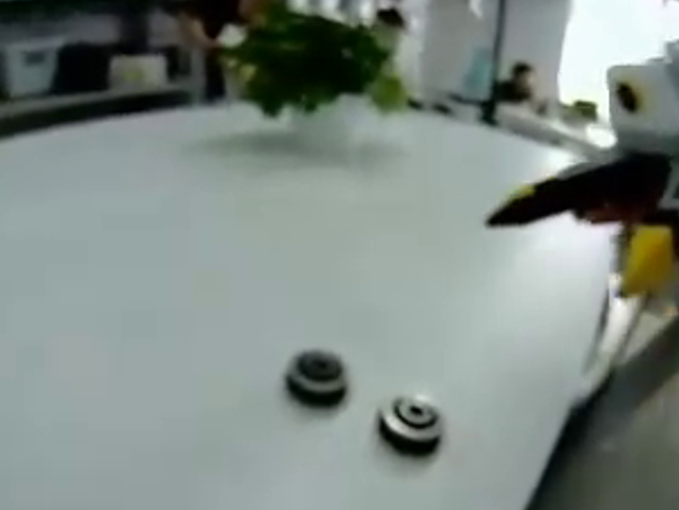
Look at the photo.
> What's the camera depth reading for pixel (x=380, y=95)?
92.0 centimeters
> What's the camera depth reading for pixel (x=147, y=73)?
238.1 centimeters
> What's the camera depth reading for pixel (x=533, y=86)?
429.7 centimeters
> What's the camera depth reading for pixel (x=630, y=479)?
24.5 centimeters
> What's the camera depth reading for pixel (x=28, y=362)?
29.0 centimeters
> What's the camera depth reading for pixel (x=170, y=174)?
72.8 centimeters
> What distance separates pixel (x=330, y=77) from the camera?
85.8 centimeters
